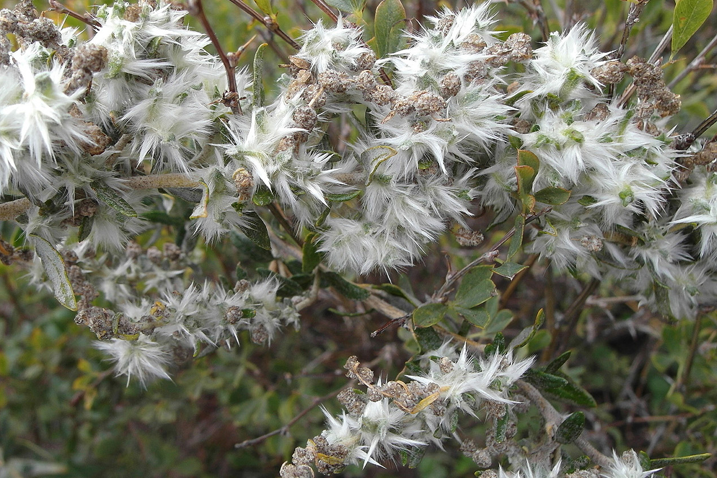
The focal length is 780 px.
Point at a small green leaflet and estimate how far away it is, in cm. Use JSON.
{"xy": [54, 271], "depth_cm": 22.7}
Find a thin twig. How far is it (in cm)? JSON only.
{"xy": [221, 53], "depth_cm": 21.5}
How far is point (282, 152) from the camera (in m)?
0.217
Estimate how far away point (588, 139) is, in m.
0.223
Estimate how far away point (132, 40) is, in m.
0.213
